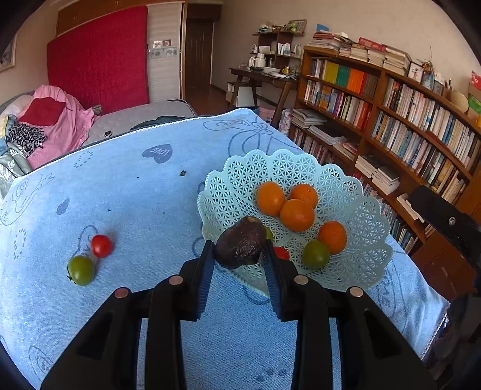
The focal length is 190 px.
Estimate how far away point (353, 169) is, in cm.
117.8
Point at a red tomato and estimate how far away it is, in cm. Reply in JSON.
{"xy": [101, 245], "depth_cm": 16.3}
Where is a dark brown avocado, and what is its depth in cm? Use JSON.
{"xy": [239, 245], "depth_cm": 10.3}
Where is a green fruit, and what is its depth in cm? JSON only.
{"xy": [316, 252], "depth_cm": 16.7}
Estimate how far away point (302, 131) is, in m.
1.66
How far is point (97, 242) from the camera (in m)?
0.16
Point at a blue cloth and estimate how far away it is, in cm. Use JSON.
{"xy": [122, 187], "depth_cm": 25.6}
